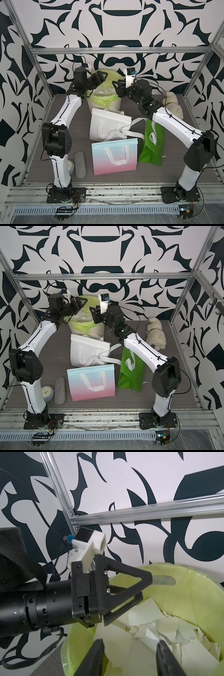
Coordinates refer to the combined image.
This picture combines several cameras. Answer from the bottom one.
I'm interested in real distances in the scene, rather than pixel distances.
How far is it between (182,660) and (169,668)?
0.232 metres

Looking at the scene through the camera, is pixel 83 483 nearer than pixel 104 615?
No

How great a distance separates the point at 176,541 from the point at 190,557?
5.7 centimetres

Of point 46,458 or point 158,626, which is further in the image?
point 46,458

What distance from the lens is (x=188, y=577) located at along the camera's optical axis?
28.6 cm

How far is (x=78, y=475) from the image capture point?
527 mm

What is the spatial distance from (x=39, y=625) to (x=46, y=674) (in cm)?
50.6

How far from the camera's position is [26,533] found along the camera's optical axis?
567 mm

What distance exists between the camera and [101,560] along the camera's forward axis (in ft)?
0.571

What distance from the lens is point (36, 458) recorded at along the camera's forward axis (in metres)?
0.554

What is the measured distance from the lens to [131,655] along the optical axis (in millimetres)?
262

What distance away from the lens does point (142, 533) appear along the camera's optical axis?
0.460 m

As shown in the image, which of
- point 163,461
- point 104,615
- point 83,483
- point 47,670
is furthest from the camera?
point 47,670

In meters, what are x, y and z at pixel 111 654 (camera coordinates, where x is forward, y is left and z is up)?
(0.261, -0.002, -0.151)

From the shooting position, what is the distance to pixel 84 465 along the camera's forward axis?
0.482 metres

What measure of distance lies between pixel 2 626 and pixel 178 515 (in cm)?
35.7

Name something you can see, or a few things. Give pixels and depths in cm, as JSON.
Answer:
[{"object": "green-lined bin", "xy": [214, 594], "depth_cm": 23.7}, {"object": "takeout receipts", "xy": [161, 630], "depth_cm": 31.5}]

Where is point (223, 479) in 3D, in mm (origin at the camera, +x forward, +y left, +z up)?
(248, -216, 153)
